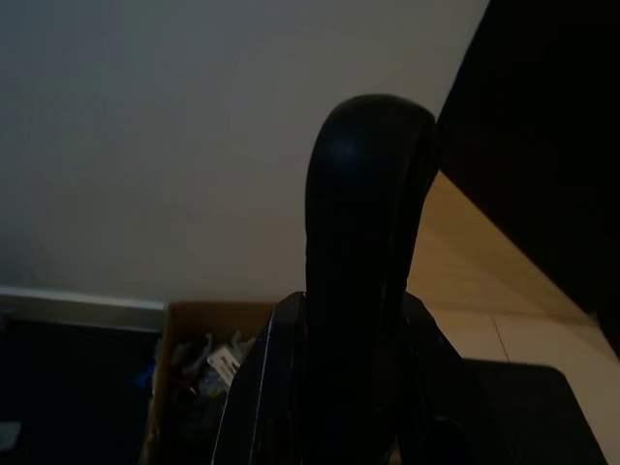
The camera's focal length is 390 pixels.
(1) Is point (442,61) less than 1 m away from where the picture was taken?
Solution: Yes.
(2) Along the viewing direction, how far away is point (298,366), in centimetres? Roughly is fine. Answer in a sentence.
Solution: Looking through the camera, point (298,366) is about 7 cm away.
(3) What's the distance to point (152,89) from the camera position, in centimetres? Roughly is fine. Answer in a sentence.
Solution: In camera coordinates, point (152,89) has a depth of 47 cm.
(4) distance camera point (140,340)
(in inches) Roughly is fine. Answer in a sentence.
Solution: Along the camera's viewing axis, point (140,340) is 31 in out.
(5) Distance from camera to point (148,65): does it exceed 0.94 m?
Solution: No.
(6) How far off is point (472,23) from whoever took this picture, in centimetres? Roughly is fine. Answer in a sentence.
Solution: Point (472,23) sits 43 cm from the camera.
